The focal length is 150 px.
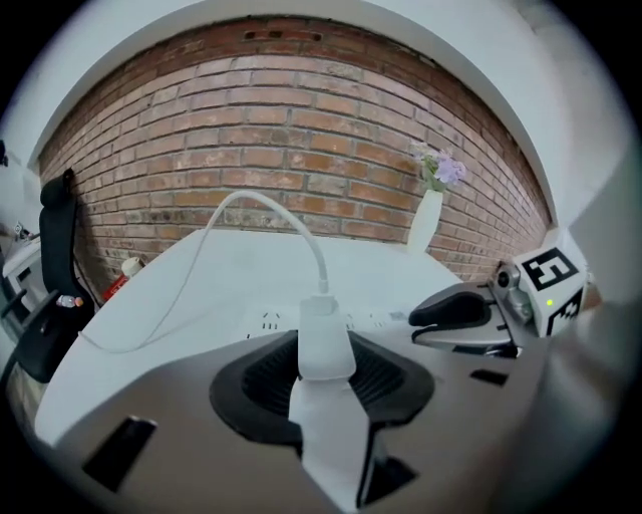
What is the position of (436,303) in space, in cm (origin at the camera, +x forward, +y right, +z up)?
(15.6, 14.3, -5.8)

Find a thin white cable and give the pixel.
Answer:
(282, 212)

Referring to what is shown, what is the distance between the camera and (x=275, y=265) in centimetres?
30.8

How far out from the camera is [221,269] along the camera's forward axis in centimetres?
26.7

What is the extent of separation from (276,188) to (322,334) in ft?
1.35

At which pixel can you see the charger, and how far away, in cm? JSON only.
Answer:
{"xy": [323, 339], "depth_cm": 9.8}

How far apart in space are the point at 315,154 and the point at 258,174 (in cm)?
16.9

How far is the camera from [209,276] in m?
0.24

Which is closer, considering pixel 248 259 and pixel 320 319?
pixel 320 319

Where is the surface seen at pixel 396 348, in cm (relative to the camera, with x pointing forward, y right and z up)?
(7.6, 4.5, -5.5)

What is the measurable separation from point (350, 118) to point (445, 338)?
0.52 meters

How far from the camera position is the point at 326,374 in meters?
0.09

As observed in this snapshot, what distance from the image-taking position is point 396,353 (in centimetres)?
7.1

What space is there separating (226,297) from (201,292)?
0.05 m

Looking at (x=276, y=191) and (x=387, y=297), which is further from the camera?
(x=276, y=191)

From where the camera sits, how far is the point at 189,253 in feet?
0.95

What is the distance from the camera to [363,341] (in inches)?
3.69

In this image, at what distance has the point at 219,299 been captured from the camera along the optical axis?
0.20m

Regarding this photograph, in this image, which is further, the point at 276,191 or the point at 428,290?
the point at 276,191
